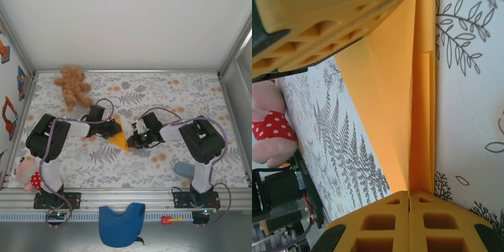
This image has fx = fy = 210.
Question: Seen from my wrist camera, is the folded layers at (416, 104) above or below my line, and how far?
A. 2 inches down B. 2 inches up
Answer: B

